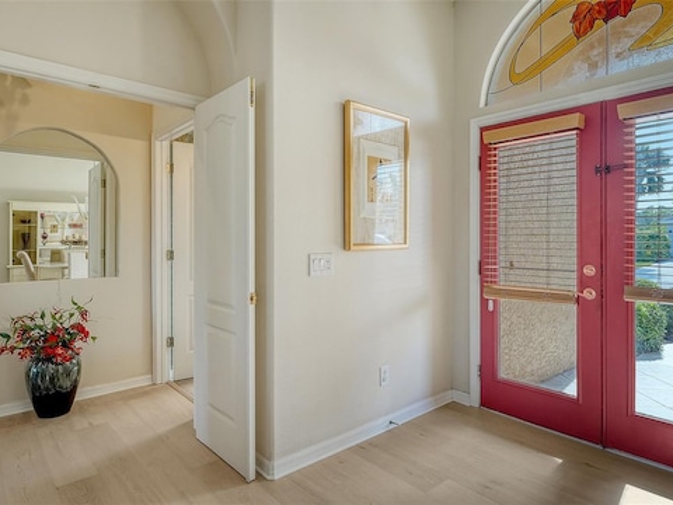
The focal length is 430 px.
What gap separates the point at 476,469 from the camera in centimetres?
235

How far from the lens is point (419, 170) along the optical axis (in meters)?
3.07

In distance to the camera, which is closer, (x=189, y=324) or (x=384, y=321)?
(x=384, y=321)

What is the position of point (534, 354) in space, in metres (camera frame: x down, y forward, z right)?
(0.68, 2.94, 1.32)

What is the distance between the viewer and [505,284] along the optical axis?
3.04m

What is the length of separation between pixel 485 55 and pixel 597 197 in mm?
1289

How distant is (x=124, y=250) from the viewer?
3.55m

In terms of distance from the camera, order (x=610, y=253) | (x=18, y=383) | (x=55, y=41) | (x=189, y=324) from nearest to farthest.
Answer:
1. (x=55, y=41)
2. (x=610, y=253)
3. (x=18, y=383)
4. (x=189, y=324)

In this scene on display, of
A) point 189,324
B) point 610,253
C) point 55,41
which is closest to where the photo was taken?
point 55,41

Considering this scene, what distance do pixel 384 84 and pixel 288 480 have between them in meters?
2.41

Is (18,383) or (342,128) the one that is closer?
(342,128)

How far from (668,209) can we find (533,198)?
0.72 meters

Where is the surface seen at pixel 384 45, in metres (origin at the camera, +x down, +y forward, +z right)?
(-1.34, 2.83, 0.31)

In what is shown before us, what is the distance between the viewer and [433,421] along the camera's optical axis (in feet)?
9.74

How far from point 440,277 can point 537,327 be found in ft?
2.38

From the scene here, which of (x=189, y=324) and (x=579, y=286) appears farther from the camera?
(x=189, y=324)

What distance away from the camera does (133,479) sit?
224 centimetres

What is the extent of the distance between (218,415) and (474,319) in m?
1.90

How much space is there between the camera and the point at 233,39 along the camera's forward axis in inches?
99.2

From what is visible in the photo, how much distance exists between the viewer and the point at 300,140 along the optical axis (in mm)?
2366

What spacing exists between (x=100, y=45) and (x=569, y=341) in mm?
3239

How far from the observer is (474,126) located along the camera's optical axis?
3187 mm

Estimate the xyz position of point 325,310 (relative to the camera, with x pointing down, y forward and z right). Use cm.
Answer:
(34, 250, -6)
